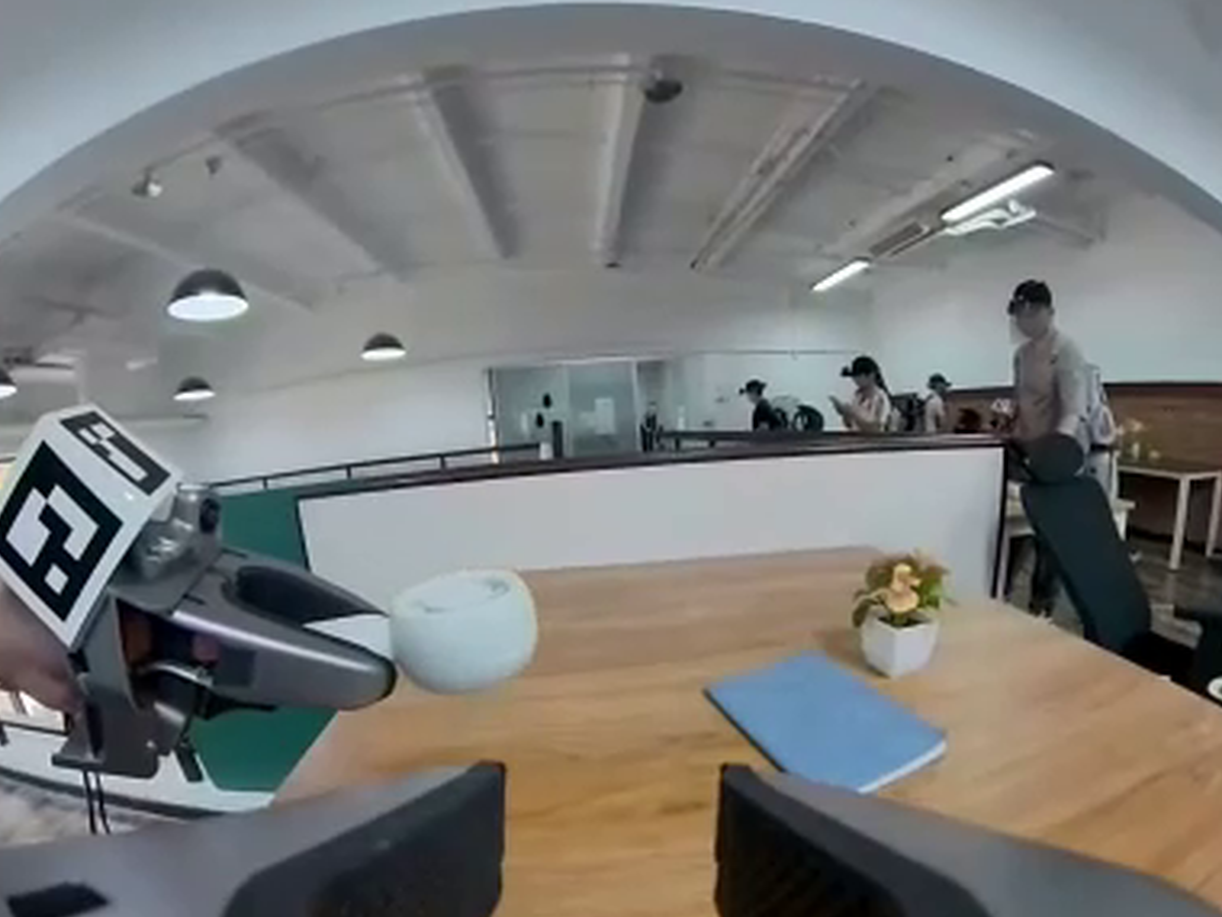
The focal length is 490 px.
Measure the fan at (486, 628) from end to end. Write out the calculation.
Actual span ≈ 7.4 cm
Edge pixels: (390, 640), (540, 622)
Span in the image = sqrt((540 - 390)^2 + (640 - 622)^2) = 151 px
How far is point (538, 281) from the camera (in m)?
5.553
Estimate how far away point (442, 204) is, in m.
4.356
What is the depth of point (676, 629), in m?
0.730
